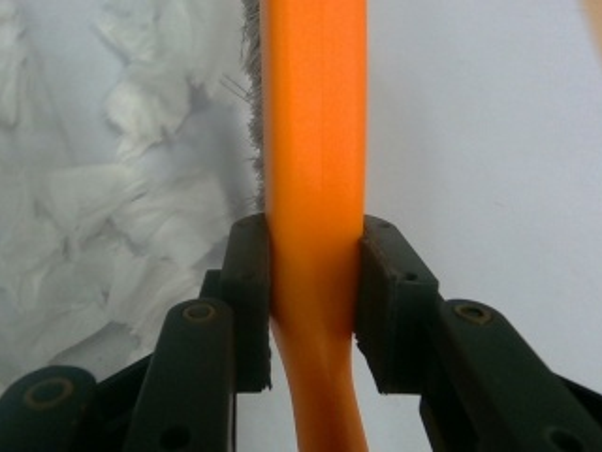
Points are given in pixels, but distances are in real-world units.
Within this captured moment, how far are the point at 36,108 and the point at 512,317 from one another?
0.26m

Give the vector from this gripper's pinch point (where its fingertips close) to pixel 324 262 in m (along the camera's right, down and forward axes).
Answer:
(0.004, 0.002, -0.020)

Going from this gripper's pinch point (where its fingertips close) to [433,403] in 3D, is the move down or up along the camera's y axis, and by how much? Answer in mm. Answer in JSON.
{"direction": "down", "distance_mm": 25}

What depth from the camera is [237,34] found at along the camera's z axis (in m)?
0.20

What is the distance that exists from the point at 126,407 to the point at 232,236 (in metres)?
0.04

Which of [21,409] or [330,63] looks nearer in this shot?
[21,409]

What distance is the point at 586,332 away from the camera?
241 mm

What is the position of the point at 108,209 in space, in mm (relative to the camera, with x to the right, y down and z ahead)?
(-88, -7, 180)

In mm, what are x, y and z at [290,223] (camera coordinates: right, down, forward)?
(-2, -1, 91)

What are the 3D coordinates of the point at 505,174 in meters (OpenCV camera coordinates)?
(0.113, -0.029, 0.234)

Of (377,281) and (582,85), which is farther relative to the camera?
(582,85)

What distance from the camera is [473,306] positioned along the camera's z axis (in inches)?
3.00

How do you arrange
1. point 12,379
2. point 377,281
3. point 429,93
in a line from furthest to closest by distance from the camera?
point 429,93 > point 12,379 > point 377,281

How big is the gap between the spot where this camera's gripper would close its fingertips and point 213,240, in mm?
88

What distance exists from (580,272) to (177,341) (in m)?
0.25

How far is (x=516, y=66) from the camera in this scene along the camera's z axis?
24.0 cm

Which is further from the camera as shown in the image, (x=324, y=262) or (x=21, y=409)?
(x=324, y=262)

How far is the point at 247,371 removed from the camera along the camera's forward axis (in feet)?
0.26

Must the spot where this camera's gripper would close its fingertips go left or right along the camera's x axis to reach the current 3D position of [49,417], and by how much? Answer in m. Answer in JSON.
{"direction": "left", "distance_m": 0.034}

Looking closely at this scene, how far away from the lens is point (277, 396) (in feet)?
0.63

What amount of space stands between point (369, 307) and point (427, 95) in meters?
0.17

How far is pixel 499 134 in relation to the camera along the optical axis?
234mm

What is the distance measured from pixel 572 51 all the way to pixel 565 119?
0.04 m

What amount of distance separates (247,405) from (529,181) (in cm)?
19.4

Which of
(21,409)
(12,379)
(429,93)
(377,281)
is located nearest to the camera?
(21,409)

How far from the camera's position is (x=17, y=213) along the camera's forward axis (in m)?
0.17

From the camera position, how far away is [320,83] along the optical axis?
3.39 inches
